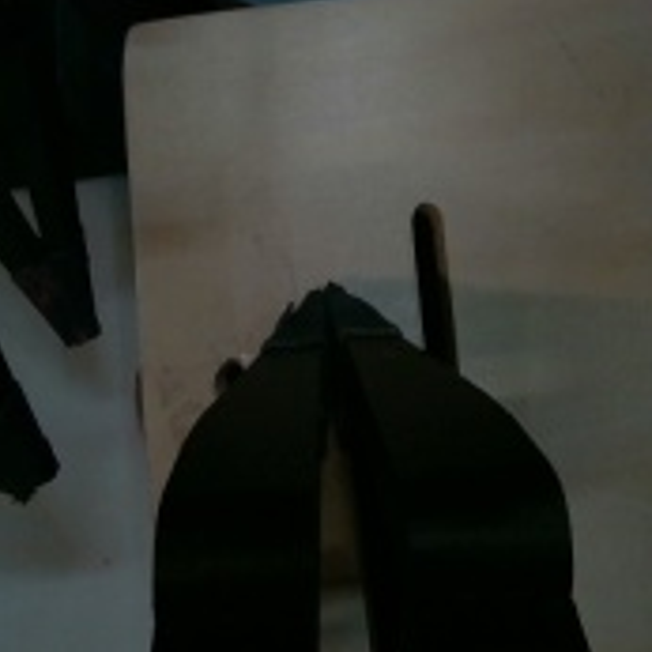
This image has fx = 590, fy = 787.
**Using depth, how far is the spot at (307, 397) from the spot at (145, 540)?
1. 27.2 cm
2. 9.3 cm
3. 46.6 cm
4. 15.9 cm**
4. 15.9 cm

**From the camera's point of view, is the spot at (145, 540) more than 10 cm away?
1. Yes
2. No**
1. Yes

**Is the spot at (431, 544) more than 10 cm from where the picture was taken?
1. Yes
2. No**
2. No

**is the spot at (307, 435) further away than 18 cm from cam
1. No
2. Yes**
1. No

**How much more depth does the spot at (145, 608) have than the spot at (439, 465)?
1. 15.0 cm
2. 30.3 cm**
1. 15.0 cm

